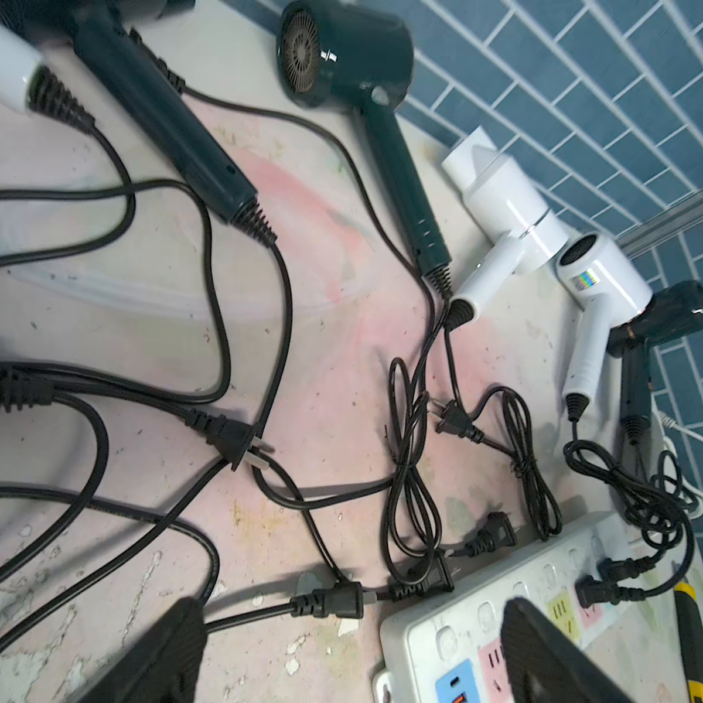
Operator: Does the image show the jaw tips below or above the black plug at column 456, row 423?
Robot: In the image, the jaw tips are below the black plug at column 456, row 423.
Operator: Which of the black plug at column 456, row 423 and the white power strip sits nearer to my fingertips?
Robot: It's the white power strip.
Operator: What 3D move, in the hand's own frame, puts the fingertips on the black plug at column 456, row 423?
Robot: The gripper should go 85 mm right, 94 mm down and 215 mm forward.
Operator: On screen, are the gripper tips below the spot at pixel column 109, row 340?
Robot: Yes.
